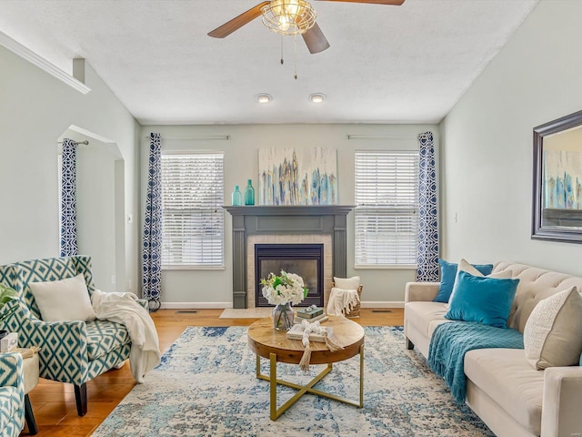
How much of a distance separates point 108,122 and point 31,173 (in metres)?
1.45

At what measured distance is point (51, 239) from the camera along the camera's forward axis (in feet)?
11.6

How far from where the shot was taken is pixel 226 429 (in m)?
2.38

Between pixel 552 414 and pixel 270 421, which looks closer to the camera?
pixel 552 414

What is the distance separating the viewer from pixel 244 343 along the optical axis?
3.95 m

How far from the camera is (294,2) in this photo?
2.01 metres

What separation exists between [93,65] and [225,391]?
11.4 feet

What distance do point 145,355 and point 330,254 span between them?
2.89 metres

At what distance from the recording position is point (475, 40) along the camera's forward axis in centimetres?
366

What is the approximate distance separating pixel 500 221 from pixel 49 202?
14.0 ft

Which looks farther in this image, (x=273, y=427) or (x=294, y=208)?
(x=294, y=208)

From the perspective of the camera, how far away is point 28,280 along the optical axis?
2928mm

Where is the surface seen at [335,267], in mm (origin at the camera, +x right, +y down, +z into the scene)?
(603, 666, 5328)

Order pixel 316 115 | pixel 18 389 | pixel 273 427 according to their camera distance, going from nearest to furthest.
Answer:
pixel 18 389 → pixel 273 427 → pixel 316 115

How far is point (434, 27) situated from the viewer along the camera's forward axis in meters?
3.50

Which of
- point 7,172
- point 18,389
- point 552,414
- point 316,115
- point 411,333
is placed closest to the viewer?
point 552,414

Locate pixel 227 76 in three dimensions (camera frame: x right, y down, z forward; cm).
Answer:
(-70, -158, 432)

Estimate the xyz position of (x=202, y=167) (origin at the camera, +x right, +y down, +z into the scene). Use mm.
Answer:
(-1255, -727, 5512)

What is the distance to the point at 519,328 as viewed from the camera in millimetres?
2850

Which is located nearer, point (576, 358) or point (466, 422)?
point (576, 358)

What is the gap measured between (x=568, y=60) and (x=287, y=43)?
233 cm

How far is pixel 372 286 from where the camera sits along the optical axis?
5473 millimetres

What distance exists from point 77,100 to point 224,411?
3.25 meters
